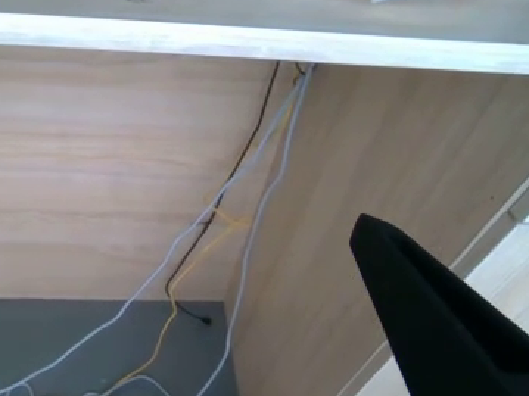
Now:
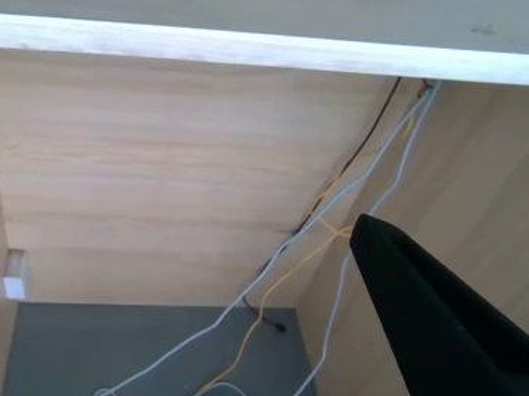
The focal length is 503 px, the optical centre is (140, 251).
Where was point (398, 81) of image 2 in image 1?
[277, 67]
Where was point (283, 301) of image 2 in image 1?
[210, 295]
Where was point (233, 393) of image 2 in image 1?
[151, 387]
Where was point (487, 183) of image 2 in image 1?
[344, 168]
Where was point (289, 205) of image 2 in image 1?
[195, 196]
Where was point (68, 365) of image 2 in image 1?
out of view
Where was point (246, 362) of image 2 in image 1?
[167, 356]
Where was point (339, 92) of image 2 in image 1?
[220, 80]
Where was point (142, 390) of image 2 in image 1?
[58, 384]
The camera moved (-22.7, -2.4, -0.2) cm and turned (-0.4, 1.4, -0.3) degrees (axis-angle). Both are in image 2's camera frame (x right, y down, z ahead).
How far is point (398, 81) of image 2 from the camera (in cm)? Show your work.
Same point in image 1: (277, 67)
Lens distortion: small
With the camera's turn undone = (277, 67) rotated by (0.4, -1.4, 0.3) degrees = (265, 65)
Shift in x = 265 - 398 = -133 px
Pixels from centre = 265 - 140 = 125 px
Depth = (focal length * move right - pixels from centre * move ahead) / shift = (503 * (-22.7) - 125 * (-0.2)) / (-133) = (-11418.1 - (-25)) / (-133) = -11393.1 / (-133) = 85.7 cm
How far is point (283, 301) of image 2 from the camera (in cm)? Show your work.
Same point in image 1: (210, 295)
Lens distortion: small
With the camera's turn undone = (210, 295) rotated by (0.4, -1.4, 0.3) degrees = (197, 292)
Shift in x = 197 - 283 = -86 px
Pixels from centre = 197 - 140 = 57 px
Depth = (focal length * move right - pixels from centre * move ahead) / shift = (503 * (-22.7) - 57 * (-0.2)) / (-86) = (-11418.1 - (-11.4)) / (-86) = -11406.7 / (-86) = 132.6 cm
